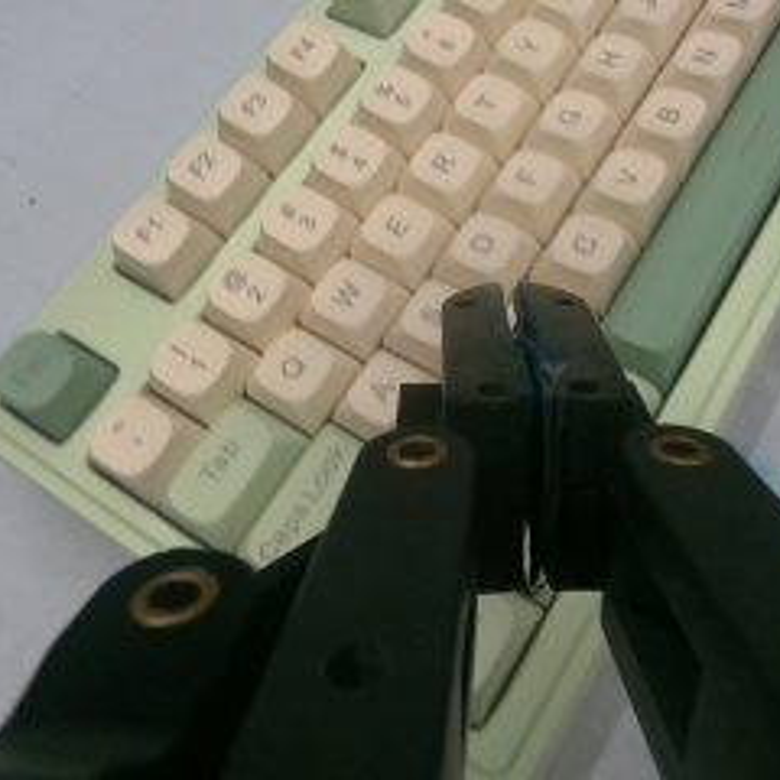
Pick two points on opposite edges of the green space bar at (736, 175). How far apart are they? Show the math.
Physical size ≈ 1.7 cm
Edge pixels: (703, 158), (775, 197)
Apparent size = √((775 − 703)² + (197 − 158)²) = 82 px
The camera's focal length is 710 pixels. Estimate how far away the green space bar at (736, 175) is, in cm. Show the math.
Distance = focal length × physical size ÷ apparent size = 710 × 1.7 ÷ 82 = 14.7 cm
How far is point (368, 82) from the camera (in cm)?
16.3
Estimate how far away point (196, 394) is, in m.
0.140
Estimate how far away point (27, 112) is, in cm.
23.1
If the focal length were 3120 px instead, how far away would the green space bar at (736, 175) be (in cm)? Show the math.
Distance = focal length × physical size ÷ apparent size = 3120 × 1.7 ÷ 82 = 64.7 cm
